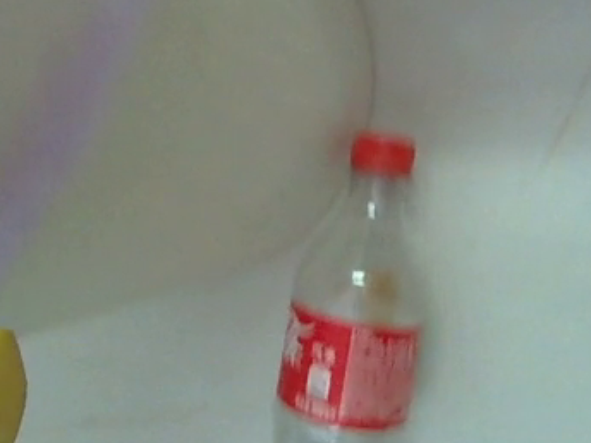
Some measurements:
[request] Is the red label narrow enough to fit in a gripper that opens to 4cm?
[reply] no
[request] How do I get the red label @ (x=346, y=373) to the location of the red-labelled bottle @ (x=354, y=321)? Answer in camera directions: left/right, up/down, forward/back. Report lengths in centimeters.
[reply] right: 0.4, up: 2.1 and forward: 0.3
